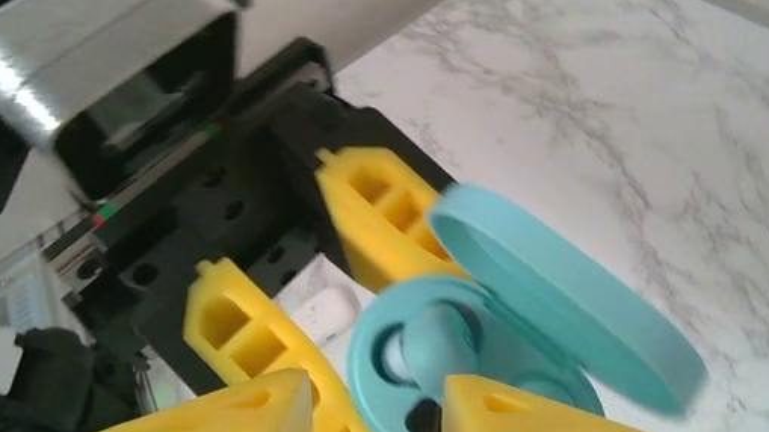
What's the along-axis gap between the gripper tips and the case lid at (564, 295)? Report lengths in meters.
0.013 m
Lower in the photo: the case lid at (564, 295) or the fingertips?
the fingertips
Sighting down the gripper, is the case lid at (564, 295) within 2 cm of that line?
no
